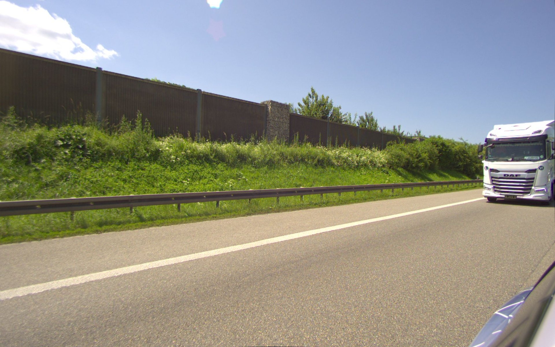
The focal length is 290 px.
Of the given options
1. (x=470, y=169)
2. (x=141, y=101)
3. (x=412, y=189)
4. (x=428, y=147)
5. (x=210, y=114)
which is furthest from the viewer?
(x=470, y=169)

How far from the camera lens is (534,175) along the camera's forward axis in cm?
1281

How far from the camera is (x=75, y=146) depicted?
10.8m

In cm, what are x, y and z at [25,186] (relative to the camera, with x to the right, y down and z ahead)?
(-758, 49, 877)

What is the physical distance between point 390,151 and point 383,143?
6619 mm

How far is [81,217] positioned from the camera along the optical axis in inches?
283

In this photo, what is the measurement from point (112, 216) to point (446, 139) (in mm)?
37321

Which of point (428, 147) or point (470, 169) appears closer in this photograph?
point (428, 147)

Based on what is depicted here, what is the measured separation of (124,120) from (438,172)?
3058 cm

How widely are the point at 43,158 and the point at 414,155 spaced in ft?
88.1

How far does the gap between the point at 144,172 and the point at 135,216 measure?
163 inches

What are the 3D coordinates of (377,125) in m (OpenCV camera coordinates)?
(12.27, -5.12, 34.14)

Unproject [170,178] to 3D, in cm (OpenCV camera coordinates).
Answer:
(-430, 32, 1194)

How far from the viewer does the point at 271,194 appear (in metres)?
10.6

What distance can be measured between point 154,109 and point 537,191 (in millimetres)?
18424

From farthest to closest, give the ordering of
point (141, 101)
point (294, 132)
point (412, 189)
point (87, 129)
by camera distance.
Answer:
point (294, 132) → point (412, 189) → point (141, 101) → point (87, 129)

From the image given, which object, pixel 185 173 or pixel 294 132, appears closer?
pixel 185 173

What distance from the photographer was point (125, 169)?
1119 centimetres

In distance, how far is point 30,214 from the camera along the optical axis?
658 centimetres

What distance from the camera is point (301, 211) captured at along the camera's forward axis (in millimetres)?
10305

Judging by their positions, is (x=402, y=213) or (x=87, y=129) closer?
(x=402, y=213)

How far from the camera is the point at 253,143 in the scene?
17677 millimetres

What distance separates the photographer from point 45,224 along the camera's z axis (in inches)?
263
